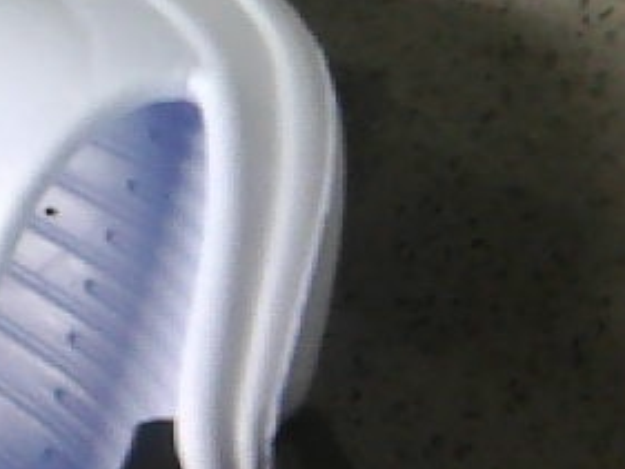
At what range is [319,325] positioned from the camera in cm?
11.5

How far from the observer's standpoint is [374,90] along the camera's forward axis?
220 millimetres

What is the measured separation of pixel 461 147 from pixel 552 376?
0.154 ft

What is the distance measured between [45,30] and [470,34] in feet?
0.332

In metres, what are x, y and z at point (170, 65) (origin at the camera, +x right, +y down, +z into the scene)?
(-0.016, -0.020, 0.124)

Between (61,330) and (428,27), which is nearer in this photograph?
(61,330)

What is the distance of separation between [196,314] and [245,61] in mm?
33

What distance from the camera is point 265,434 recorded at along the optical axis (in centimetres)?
10.6

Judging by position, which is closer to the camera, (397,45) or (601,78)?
(601,78)

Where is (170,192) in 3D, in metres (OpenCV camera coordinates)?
(-0.019, -0.006, 0.141)

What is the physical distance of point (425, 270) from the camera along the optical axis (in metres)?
0.199

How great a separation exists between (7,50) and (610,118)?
0.103m

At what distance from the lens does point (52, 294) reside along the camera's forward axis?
0.148 metres

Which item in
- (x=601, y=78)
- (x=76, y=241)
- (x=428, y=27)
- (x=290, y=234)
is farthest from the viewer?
(x=428, y=27)

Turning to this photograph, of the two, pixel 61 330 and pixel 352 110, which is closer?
pixel 61 330

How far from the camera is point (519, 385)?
0.181 metres

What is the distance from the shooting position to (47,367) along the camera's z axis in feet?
0.486

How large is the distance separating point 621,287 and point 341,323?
5.4cm

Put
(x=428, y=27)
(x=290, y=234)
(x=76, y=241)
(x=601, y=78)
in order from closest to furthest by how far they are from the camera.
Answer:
(x=290, y=234) → (x=76, y=241) → (x=601, y=78) → (x=428, y=27)

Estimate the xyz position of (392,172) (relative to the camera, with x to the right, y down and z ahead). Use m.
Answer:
(0.015, -0.012, 0.211)

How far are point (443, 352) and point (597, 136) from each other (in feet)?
0.146

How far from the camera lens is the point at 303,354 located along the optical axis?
4.37 inches

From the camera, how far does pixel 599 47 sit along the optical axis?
191mm
